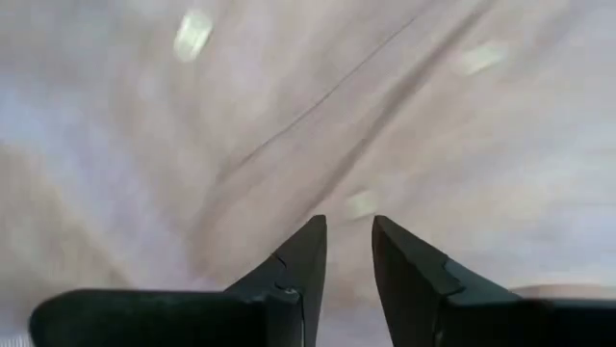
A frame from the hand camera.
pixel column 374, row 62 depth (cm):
16.5
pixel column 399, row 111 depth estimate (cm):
17.1
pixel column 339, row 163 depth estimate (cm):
16.8
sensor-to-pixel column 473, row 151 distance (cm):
18.2
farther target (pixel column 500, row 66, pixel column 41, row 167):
pixel column 500, row 66
